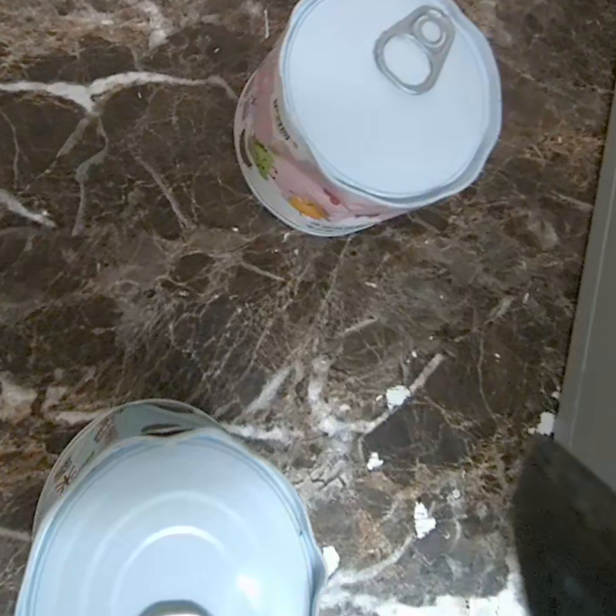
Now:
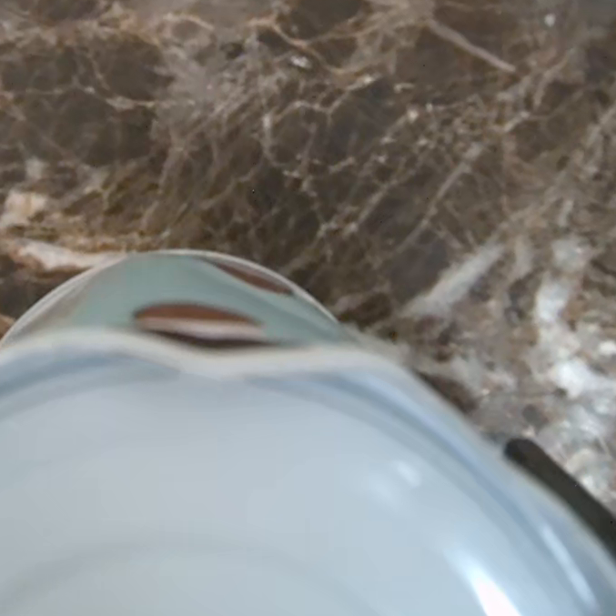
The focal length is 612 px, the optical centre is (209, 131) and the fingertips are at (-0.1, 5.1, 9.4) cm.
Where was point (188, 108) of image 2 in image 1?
[131, 327]
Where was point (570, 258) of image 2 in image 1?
[321, 367]
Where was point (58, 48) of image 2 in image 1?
[63, 308]
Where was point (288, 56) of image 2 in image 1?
[177, 292]
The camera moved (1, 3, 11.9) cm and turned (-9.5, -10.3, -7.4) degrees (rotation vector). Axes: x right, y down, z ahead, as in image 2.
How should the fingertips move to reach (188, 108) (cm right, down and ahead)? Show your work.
Match in image 1: (131, 327)
Lens distortion: small, but non-square pixels can throw off triangulation
Depth ≈ 10.6 cm
Right of the camera = (x − centre x) × depth / focal length = (188 − 209) × 10.6 / 612 = -0.4 cm
Down from the camera = (y − centre y) × depth / focal length = (108 − 131) × 10.6 / 612 = -0.4 cm
Offset = (right, down, depth) − fingertips = (-0.4, -0.4, 10.6) − (-0.1, 5.1, 9.4) = (-0.3, -5.5, 1.2) cm
Between the fingers? no
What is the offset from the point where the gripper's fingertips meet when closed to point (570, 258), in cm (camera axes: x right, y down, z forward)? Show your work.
Match in image 1: (321, 367)
Lens distortion: small
With the camera's turn undone = (321, 367) rotated by (9.5, 10.3, 7.4) degrees = (405, 284)
Parallax in x = 405 − 570 = -165 px
Pixels from centre = 405 − 209 = 196 px
Depth = (focal length × move right − pixels from centre × move ahead) / parallax = (612 × 1 − 196 × 11.9) / (-165) = (612 − 2332.4) / (-165) = -1720.4 / (-165) = 10.4 cm
Right of the camera ≈ 6.2 cm
Down from the camera ≈ 2.0 cm
Offset = (right, down, depth) − fingertips = (6.2, 2.0, 10.4) − (-0.1, 5.1, 9.4) = (6.3, -3.1, 1.0) cm
Between the fingers? no
